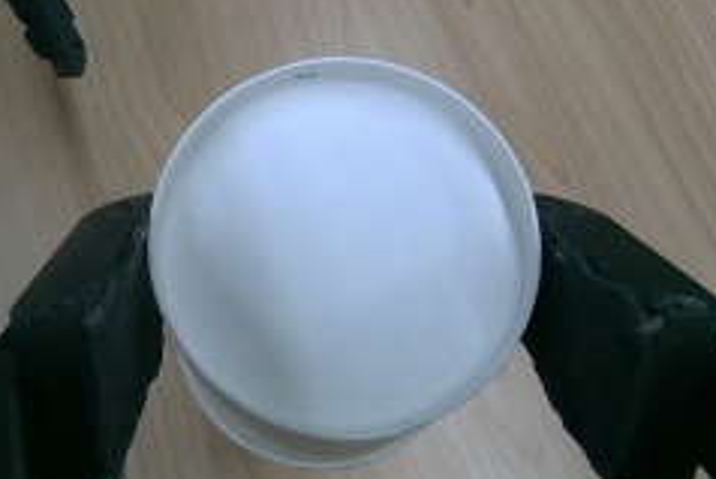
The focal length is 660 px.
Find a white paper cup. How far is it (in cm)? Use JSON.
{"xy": [344, 230], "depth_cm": 8.6}
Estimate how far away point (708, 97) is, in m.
0.302
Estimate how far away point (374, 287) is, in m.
0.084
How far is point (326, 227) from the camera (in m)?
0.086
